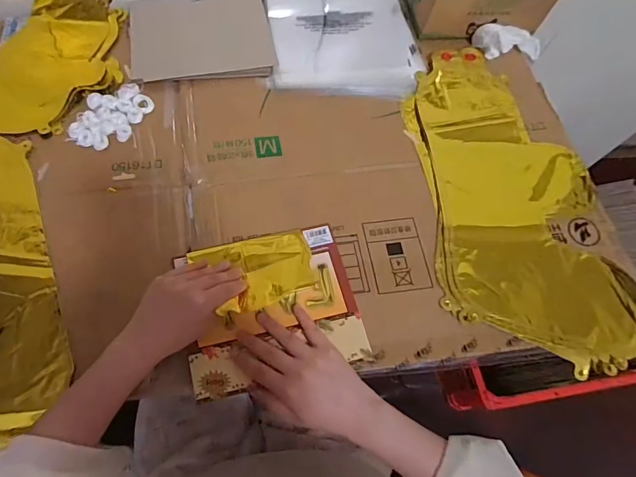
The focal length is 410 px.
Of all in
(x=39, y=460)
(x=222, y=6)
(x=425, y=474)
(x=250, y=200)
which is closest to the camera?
(x=39, y=460)

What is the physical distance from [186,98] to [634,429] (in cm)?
158.0

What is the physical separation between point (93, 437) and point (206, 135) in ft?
1.225

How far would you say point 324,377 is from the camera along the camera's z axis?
1.307ft

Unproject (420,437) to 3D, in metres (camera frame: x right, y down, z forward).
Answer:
(0.093, 0.187, 0.405)

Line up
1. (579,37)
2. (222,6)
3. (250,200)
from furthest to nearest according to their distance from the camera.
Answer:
(579,37) → (222,6) → (250,200)

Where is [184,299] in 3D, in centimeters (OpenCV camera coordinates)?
(-12.8, 5.8, 37.7)

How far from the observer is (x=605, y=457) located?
134.0 cm

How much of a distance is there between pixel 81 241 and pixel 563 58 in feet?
4.486

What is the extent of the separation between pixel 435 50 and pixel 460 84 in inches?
2.65

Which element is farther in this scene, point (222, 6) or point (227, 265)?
point (222, 6)

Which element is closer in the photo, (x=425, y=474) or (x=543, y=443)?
(x=425, y=474)

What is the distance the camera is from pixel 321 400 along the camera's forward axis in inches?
15.44

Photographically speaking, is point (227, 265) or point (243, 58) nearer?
point (227, 265)

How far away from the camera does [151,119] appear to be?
1.748ft

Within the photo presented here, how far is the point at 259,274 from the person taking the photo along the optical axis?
18.05 inches

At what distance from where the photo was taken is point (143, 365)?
1.243 feet

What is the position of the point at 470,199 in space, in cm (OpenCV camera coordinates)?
(18.7, -4.9, 56.0)

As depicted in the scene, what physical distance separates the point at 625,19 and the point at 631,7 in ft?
0.092

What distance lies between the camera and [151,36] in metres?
0.757

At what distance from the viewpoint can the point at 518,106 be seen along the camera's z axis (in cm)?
63.9

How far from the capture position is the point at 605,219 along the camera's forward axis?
0.577 meters

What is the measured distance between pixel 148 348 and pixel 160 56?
630 millimetres
